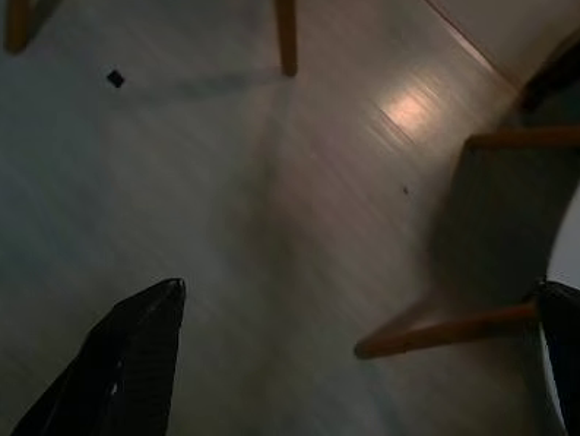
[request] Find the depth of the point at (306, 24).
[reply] 84.8cm
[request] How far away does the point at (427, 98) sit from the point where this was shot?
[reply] 86.0cm
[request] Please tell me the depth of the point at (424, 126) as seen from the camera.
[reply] 85.1cm
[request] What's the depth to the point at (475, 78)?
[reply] 88.5cm
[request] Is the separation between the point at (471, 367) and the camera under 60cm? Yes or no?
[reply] No
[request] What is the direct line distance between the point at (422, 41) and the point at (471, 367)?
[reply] 47.9cm
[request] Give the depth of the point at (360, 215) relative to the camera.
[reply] 80.4cm
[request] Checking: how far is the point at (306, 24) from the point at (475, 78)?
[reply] 26.9cm
